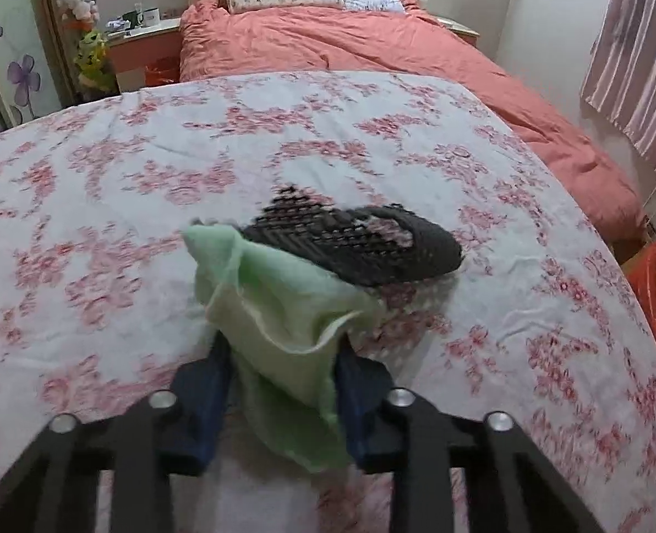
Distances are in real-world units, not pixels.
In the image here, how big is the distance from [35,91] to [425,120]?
1.911m

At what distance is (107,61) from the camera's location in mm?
1332

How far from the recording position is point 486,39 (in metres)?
2.225

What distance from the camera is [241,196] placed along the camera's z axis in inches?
6.91

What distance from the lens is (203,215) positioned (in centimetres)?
16.4

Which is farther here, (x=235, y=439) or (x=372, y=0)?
(x=372, y=0)

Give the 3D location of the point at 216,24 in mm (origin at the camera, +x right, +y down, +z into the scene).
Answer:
(-452, -1055, 1138)

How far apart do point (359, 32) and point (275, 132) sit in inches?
55.51

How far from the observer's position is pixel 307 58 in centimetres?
95.1

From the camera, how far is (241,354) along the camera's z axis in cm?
10.8

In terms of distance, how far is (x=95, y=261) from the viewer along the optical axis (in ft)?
0.456

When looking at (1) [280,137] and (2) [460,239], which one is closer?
(2) [460,239]

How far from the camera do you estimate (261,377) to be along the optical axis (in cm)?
10.8

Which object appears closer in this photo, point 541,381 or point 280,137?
point 541,381

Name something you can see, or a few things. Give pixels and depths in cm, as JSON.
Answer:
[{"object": "green cloth", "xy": [285, 303], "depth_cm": 10.7}, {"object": "desk", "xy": [10, 237], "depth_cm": 13.8}]

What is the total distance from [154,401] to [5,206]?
0.208 m

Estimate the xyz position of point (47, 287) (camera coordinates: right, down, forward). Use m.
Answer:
(-0.138, 0.012, 0.125)

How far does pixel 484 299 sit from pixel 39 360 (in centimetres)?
21.0
